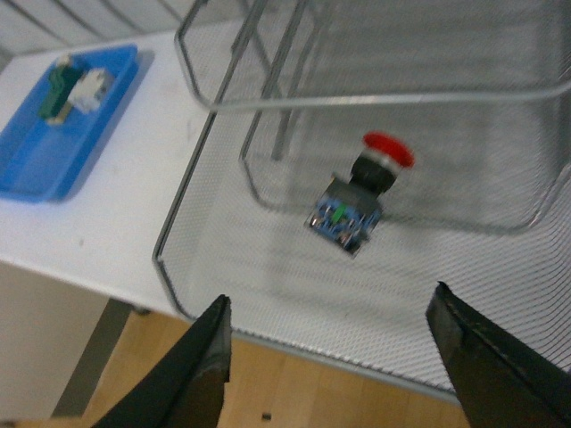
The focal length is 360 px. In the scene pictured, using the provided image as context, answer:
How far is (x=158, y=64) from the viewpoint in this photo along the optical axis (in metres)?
0.605

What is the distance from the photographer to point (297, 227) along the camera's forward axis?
1.224 ft

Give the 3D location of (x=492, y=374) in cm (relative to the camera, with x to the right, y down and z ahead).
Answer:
(4.3, 3.3, 7.3)

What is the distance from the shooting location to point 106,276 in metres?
0.449

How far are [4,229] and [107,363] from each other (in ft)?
2.863

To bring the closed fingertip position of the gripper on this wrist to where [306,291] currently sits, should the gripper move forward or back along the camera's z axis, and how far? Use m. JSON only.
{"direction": "forward", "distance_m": 0.241}

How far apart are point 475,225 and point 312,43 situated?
1.057 ft

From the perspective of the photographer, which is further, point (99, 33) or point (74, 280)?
point (99, 33)

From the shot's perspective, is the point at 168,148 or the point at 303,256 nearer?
the point at 303,256

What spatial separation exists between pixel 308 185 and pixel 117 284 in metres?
0.264

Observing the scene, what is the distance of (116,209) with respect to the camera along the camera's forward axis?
49.5 cm

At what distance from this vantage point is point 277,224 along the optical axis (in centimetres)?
38.5

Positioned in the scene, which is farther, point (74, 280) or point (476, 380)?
point (74, 280)

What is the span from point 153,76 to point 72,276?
1.140 ft

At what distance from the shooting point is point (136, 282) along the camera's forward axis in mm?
426

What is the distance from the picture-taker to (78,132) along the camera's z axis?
62.1cm

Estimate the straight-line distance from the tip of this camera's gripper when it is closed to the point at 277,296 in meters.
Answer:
0.256

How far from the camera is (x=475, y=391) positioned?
0.080 metres

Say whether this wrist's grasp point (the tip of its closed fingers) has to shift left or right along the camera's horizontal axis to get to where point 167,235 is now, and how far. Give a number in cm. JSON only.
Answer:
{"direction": "left", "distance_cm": 10.0}

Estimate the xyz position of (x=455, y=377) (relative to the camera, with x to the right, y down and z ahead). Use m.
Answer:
(0.042, 0.039, 0.087)

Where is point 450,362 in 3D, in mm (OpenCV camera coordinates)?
(41, 37, 89)

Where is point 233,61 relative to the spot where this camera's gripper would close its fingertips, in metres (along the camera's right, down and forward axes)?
(-0.051, -0.152, 0.192)

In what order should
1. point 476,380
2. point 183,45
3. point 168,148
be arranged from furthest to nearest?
point 168,148 → point 183,45 → point 476,380

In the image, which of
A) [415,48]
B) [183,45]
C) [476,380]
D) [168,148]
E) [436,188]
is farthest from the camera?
[168,148]

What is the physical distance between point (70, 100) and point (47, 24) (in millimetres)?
227

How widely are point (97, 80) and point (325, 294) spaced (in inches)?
21.80

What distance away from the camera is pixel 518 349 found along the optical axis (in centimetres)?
7.3
